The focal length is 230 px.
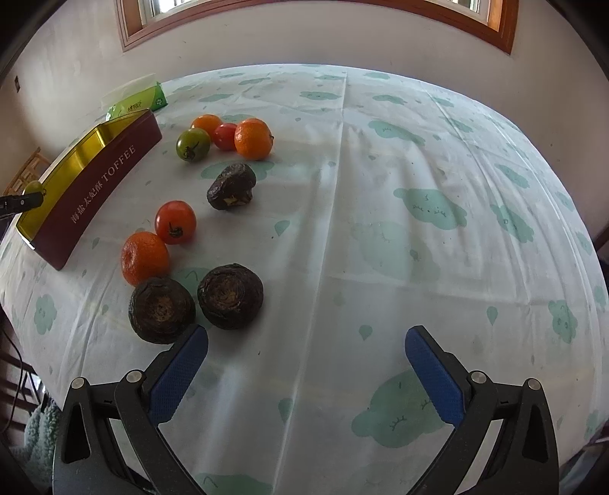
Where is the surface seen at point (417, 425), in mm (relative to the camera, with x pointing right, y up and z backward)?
(60, -91, -92)

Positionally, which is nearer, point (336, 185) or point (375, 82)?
point (336, 185)

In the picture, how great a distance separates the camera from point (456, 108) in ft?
1.084

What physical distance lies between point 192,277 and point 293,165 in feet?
0.419

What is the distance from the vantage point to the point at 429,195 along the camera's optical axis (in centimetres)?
18.0

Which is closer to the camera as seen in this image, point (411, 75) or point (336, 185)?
point (336, 185)

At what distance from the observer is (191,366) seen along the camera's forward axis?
0.089 m

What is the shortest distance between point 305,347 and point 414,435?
8.2cm

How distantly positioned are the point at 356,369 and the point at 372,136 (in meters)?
0.233

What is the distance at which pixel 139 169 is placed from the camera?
21.5 cm

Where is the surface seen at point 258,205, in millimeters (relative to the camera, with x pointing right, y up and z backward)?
(-36, 40, -173)

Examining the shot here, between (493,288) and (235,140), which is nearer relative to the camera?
(493,288)

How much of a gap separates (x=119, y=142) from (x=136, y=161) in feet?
0.132

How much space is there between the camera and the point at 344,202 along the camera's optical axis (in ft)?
0.569

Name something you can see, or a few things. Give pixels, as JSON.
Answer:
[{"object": "green tomato", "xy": [35, 187]}]

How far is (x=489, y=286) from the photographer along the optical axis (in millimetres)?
134

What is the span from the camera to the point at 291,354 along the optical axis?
0.117 metres

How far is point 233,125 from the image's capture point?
0.665 ft
